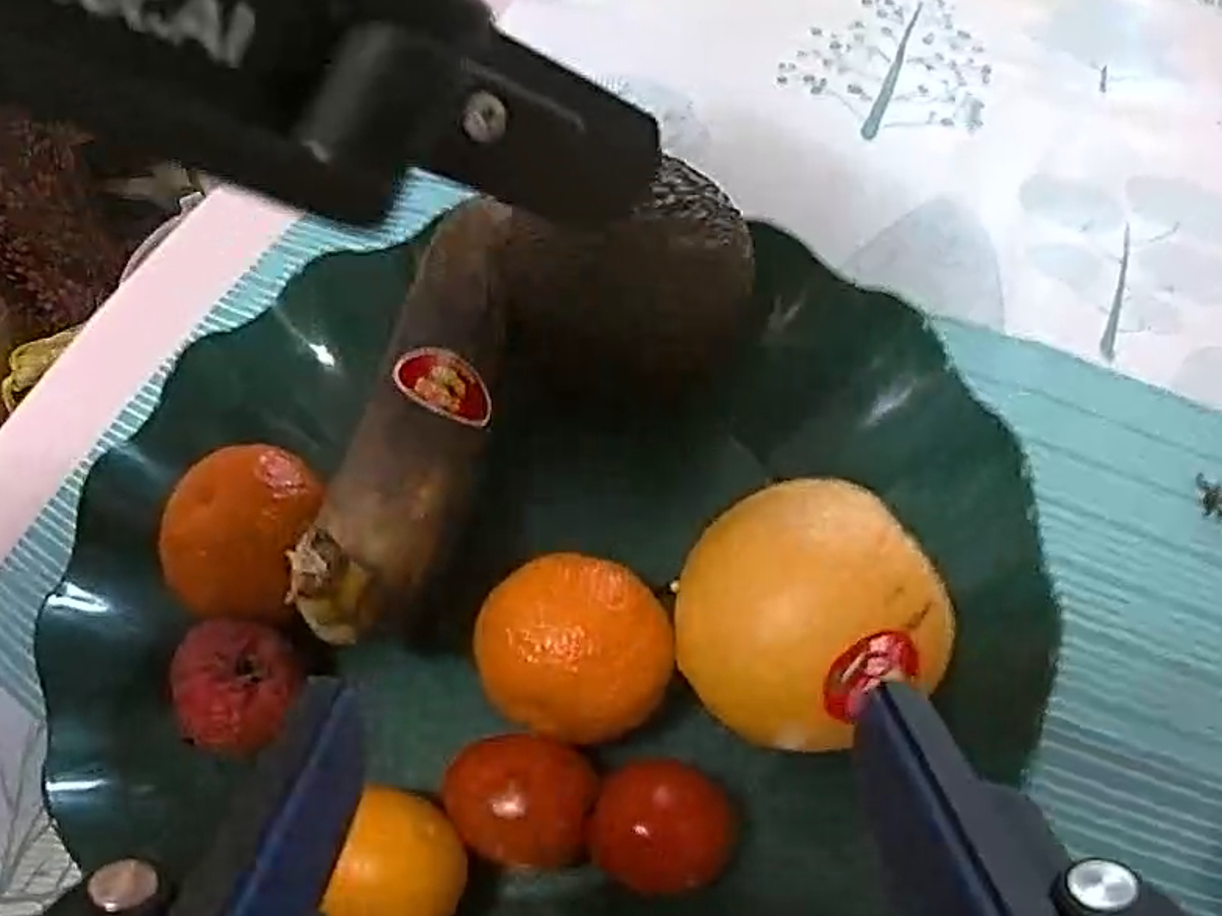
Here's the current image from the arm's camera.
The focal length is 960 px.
Input: With the gripper camera fixed, should the yellow fruit located at 809,593 be shifted right or left to centre it horizontally?
Output: Left
Input: Can you confirm whether the brown long fruit located at 401,493 is narrower than 3 inches? (yes/no)
Output: Yes
Input: The brown long fruit located at 401,493 is the goal: which vertical direction on screen gets the small orange fruit located at 575,642 there?
Output: Up
Input: Hey, can you tell me if the small orange fruit located at 575,642 is wider than 4 inches? (yes/no)
Output: No
Input: Toward the yellow fruit located at 809,593, how far does the brown long fruit located at 401,493 need to go in each camera direction: left/right, up/down, forward/back? Round it.
Output: Right: 3 inches / down: 1 inch / back: 1 inch
Input: To bring the small orange fruit located at 575,642 to the yellow fruit located at 809,593, is the motion to the right or to the left in the image?
Output: Right
